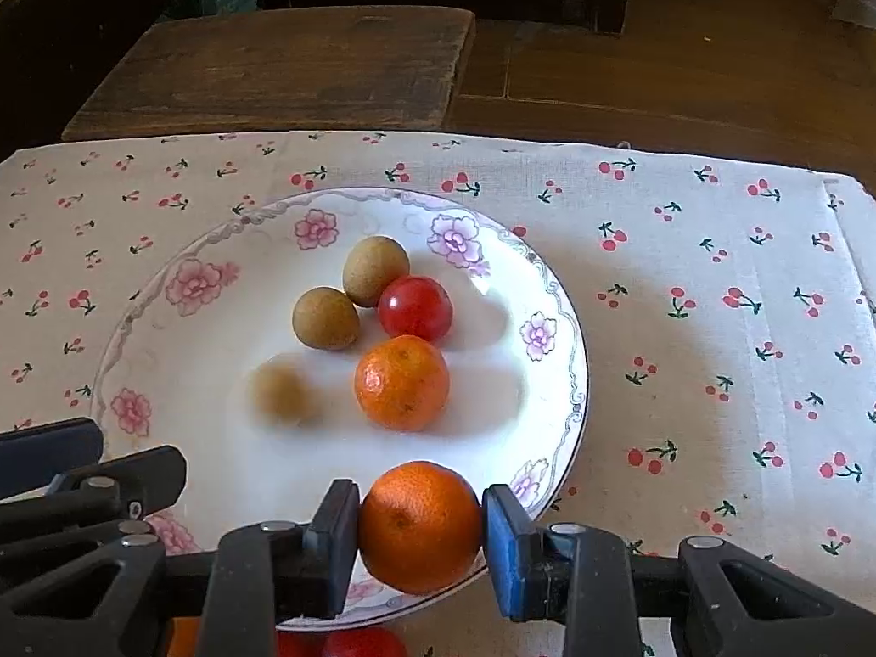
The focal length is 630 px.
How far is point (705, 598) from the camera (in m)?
0.071
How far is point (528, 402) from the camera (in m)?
0.225
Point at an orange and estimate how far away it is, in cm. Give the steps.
Pixel: (419, 525)
Edges: (421, 461), (421, 594)
Apparent span = 594 − 461 = 133 px
True span ≈ 3.0 cm
Distance = focal length × true span / apparent span = 630 × 3.0 / 133 = 14.2 cm
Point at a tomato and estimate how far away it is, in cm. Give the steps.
Pixel: (415, 308)
Edges: (378, 301), (453, 314)
Apparent span = √((453 − 378)² + (314 − 301)²) = 76 px
True span ≈ 3.0 cm
Distance = focal length × true span / apparent span = 630 × 3.0 / 76 = 24.9 cm
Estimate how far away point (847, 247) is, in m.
0.264
